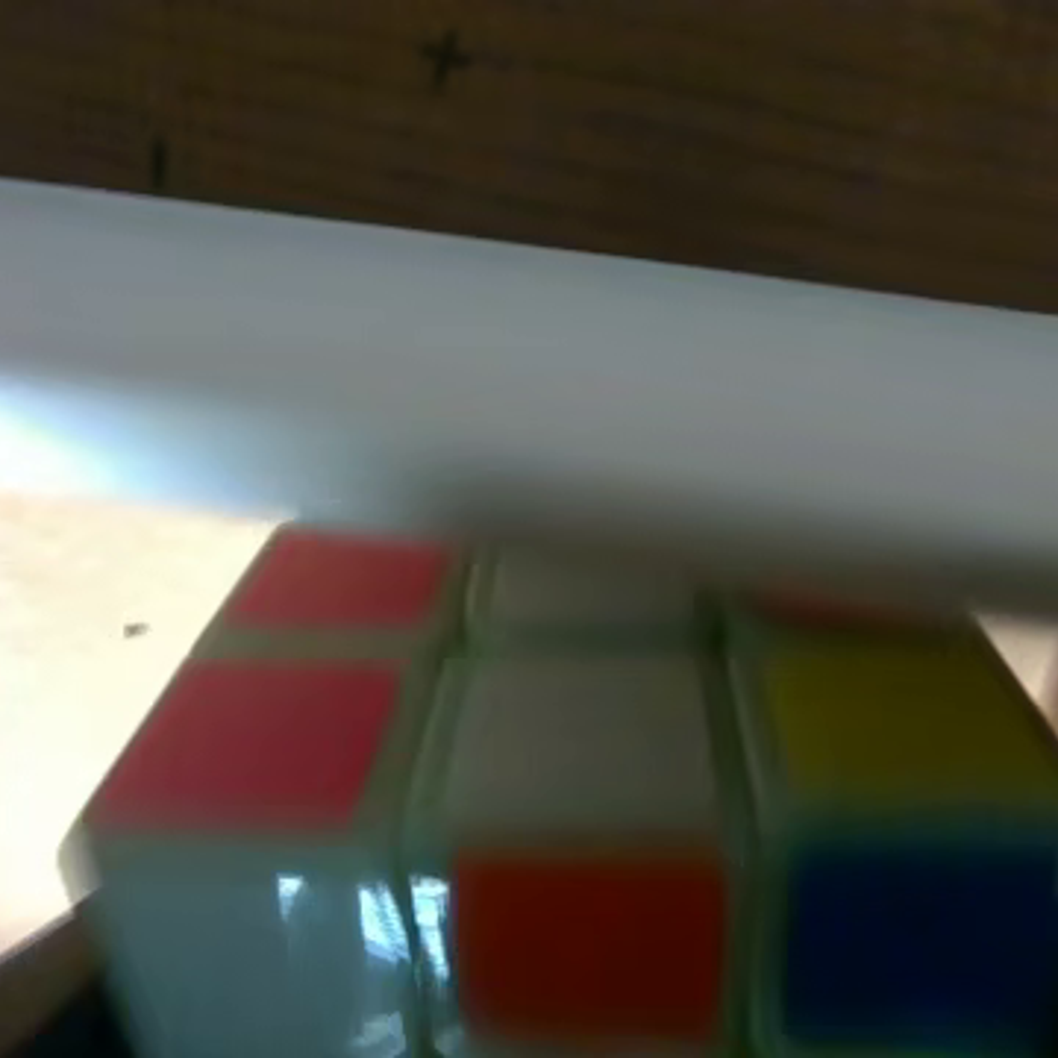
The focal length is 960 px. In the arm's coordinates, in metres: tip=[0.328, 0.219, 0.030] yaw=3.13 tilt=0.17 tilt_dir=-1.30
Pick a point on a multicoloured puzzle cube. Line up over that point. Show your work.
Multicoloured puzzle cube: at (586, 794)
Spot straight below the gripper: (606, 691)
Gap right in the picture ≈ 0.002 m
Gap up in the picture ≈ 0.027 m (as if seen from straight overhead; perspective puts the point's pixel below the landing spot)
Picture right, in the arm's axes = (cos(yaw), sin(yaw)) = (cos(3.13), sin(3.13)) = (-1.000, 0.012)
Picture up, in the arm's axes = (-sin(yaw), cos(yaw)) = (-0.012, -1.000)
Move = gap right · picture right + gap up · picture up = 0.002 · (-1.000, 0.012) + 0.027 · (-0.012, -1.000) = (-0.002, -0.027) m
Goal = tip + move = (0.328, 0.219) + (-0.002, -0.027) = (0.326, 0.192) m
Length of the move = √((-0.002)² + (-0.027)²) = 0.027 m
Lined up already (within 0.02 m)? 0.027 ≥ 0.02, so no
